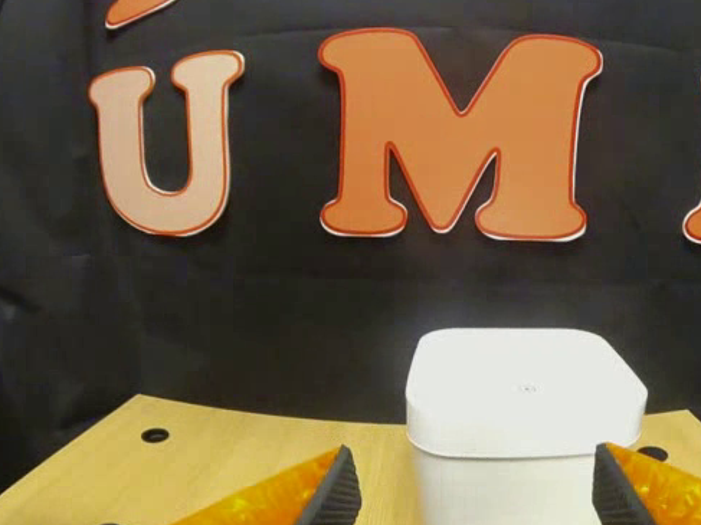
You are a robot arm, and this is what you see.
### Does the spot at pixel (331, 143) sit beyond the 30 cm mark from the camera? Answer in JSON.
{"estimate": true}

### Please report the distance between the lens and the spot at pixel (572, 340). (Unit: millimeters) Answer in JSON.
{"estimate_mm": 463}

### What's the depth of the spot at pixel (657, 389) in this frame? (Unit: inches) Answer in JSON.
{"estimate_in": 25.0}

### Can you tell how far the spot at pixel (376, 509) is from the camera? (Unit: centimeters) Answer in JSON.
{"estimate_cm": 55.0}

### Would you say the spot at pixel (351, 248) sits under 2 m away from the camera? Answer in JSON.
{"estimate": true}

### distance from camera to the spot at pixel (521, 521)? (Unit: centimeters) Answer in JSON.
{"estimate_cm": 32.9}

